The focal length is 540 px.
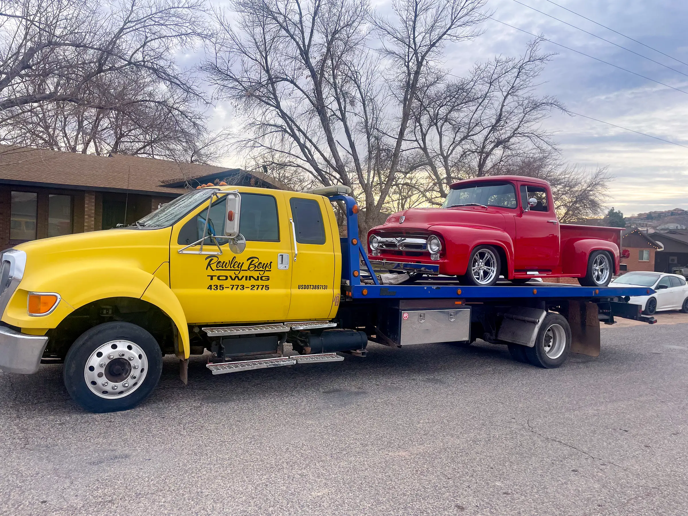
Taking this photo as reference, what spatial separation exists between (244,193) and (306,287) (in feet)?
4.25

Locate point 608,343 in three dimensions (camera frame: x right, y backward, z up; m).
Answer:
(5.52, -11.24, -1.79)

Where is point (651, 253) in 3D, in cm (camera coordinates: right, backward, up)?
(2817, -4931, 41)

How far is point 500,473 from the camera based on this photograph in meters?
4.15

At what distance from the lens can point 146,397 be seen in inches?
212

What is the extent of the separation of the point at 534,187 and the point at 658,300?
39.5 feet

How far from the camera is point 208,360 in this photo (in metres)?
6.08

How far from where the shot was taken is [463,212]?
788 cm

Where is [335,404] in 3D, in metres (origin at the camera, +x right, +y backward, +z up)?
(-0.09, -5.88, -1.59)

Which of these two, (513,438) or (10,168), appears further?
(10,168)

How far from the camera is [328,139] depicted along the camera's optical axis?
22.6m

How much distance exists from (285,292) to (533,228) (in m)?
4.20

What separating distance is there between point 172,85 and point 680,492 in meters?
15.7

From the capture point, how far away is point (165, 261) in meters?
5.50

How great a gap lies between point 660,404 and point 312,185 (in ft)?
58.2

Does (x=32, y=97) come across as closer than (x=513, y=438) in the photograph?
No

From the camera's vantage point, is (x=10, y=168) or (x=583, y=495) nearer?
(x=583, y=495)

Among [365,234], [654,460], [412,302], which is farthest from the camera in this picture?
[365,234]

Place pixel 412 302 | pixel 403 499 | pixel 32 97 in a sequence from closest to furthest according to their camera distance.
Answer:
pixel 403 499 → pixel 412 302 → pixel 32 97

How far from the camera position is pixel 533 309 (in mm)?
8312

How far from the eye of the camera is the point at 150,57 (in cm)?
1536

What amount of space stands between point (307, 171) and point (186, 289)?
1756cm

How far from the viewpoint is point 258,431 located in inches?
192
